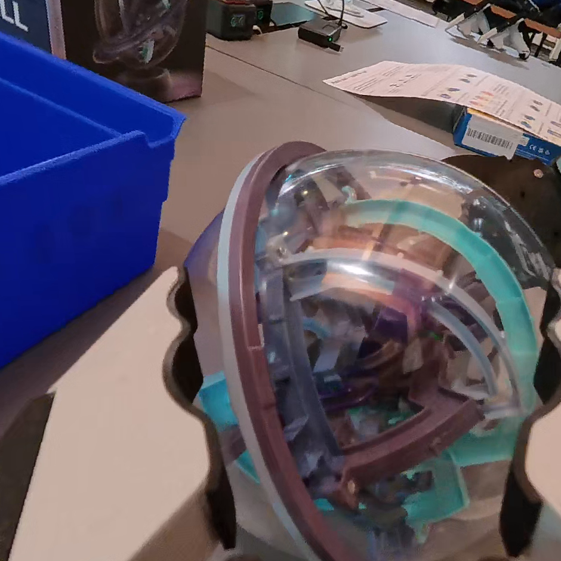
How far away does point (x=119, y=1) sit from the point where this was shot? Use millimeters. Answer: About 459 millimeters.
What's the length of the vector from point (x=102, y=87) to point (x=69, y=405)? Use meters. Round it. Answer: Around 0.25 meters.
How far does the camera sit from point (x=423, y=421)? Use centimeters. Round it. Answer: Around 12 centimeters.
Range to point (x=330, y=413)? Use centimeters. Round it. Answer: Depth: 13 centimeters.
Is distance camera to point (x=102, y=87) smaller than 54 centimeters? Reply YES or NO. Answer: YES.
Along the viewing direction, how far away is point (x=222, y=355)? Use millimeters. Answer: About 125 millimeters.
